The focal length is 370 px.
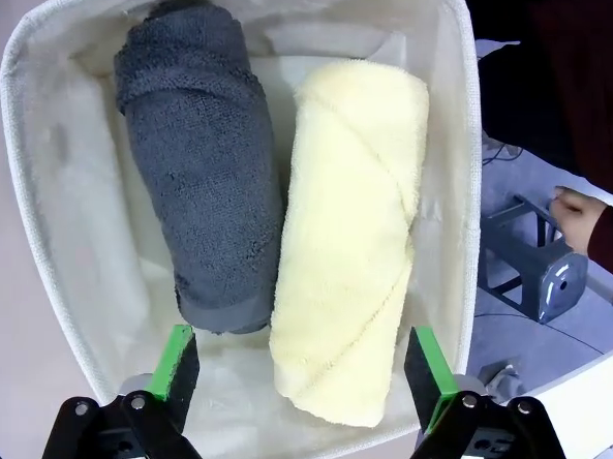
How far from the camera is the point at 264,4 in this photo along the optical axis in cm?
18.4

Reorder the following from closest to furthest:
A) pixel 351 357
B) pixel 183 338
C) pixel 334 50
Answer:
pixel 183 338 < pixel 351 357 < pixel 334 50

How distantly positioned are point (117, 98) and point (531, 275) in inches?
51.59

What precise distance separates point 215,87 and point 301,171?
65 millimetres

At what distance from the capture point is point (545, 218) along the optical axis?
1389mm

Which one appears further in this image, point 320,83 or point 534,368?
point 534,368

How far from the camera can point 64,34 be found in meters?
0.141

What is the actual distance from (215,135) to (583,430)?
94.9cm

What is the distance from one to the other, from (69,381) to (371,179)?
339 millimetres

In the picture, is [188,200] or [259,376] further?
[259,376]

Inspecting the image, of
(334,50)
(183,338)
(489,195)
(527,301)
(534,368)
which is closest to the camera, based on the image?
(183,338)

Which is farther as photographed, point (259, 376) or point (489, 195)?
point (489, 195)

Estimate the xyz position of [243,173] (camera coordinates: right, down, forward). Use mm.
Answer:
(-34, -30, 198)

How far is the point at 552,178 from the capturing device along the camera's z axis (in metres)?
1.437

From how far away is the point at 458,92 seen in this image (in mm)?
176

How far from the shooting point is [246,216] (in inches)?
8.09

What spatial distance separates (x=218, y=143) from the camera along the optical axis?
0.188m

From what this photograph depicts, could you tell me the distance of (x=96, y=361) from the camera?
0.565 feet

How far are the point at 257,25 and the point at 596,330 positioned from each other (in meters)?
2.513

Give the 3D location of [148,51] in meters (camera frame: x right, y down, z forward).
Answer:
(-0.080, -0.091, 0.164)

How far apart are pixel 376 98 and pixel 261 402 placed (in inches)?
8.74

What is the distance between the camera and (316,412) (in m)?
0.224

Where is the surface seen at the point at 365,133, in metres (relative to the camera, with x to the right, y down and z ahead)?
(0.031, -0.051, 0.193)
